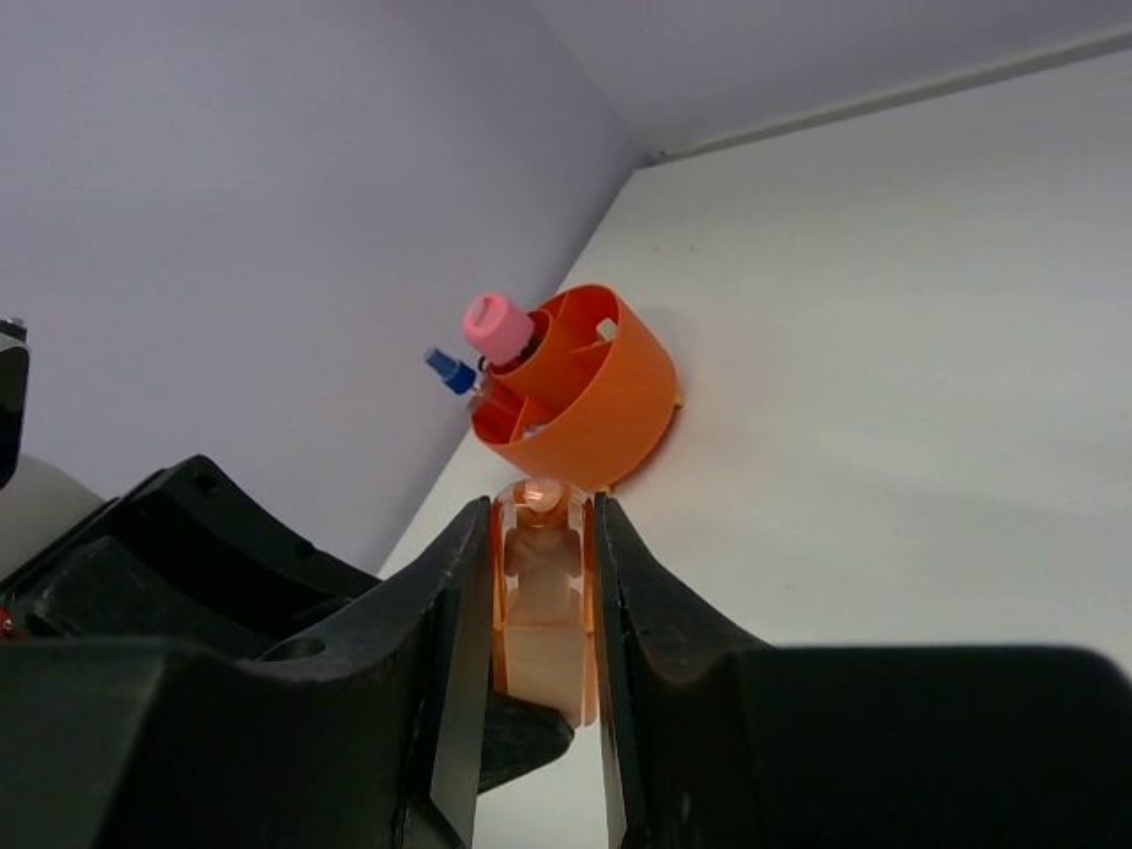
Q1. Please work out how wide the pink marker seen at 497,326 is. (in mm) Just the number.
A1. 53

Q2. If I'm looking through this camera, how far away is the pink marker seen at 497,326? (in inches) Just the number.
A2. 18.6

